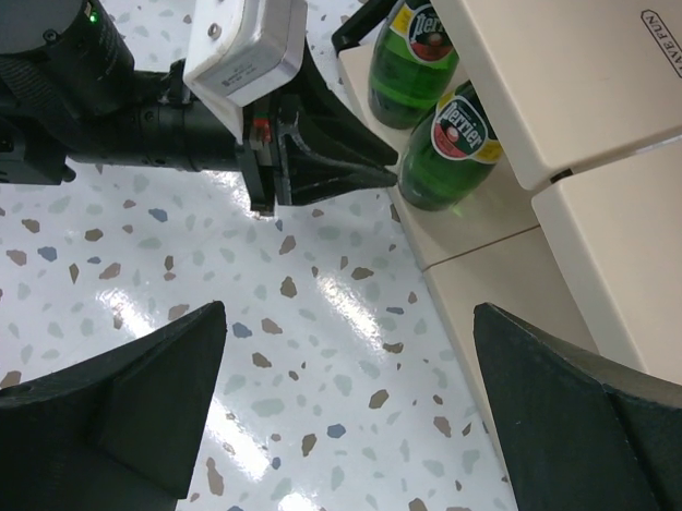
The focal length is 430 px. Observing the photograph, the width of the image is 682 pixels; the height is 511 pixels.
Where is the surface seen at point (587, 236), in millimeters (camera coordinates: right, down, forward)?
(102, -8, 173)

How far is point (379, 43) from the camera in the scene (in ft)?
1.117

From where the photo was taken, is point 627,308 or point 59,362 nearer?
point 627,308

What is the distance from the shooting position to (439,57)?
12.18 inches

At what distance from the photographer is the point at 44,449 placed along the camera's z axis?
0.064 m

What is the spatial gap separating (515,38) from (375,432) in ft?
1.030

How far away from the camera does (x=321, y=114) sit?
270 millimetres

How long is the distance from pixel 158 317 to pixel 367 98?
0.922ft

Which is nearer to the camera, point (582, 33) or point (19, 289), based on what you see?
point (582, 33)

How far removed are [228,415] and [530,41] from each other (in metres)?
0.347

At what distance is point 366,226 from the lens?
0.414 m

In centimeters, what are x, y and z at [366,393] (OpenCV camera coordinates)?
(2.2, 12.3, 37.9)

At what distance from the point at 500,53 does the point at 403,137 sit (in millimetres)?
216

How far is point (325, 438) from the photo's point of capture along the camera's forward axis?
36.9 cm

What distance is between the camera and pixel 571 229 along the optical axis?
0.579ft

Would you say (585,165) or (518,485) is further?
(585,165)

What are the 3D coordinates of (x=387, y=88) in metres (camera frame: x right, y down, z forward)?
(0.040, -0.140, 0.361)

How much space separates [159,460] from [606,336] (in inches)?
6.74

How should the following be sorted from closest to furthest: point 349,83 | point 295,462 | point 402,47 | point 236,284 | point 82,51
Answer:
point 82,51 → point 402,47 → point 295,462 → point 236,284 → point 349,83

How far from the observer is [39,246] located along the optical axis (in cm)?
39.5

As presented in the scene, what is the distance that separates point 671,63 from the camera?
197 millimetres

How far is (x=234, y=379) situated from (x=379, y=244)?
0.180 metres

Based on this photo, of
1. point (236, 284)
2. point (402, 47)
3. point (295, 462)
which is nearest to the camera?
point (402, 47)
